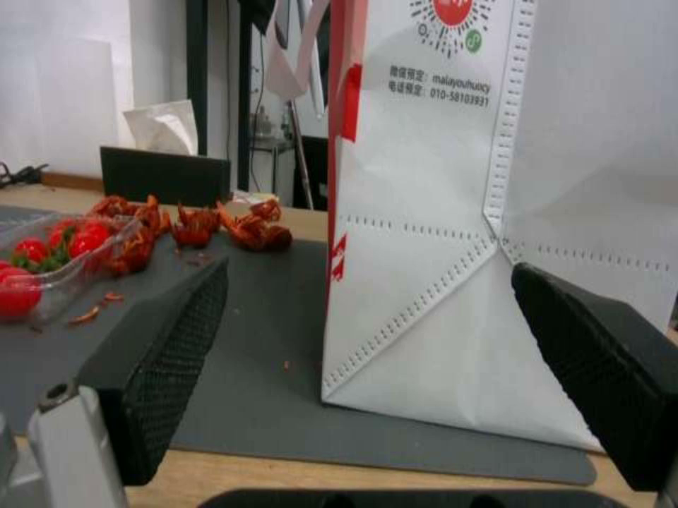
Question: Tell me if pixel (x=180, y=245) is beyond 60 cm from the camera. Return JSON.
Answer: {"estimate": false}

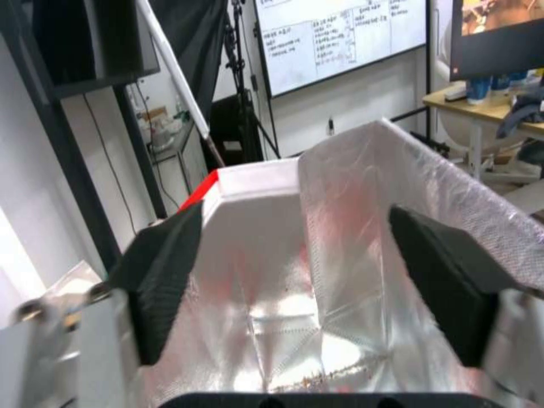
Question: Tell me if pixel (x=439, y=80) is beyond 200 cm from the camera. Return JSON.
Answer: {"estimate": true}

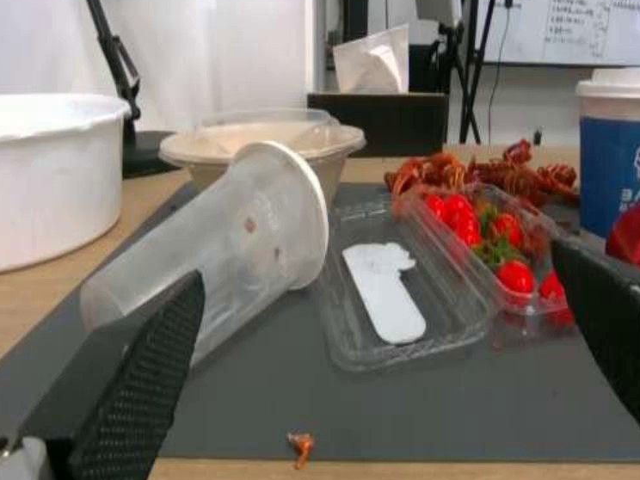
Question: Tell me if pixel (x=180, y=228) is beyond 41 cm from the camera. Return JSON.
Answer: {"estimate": false}

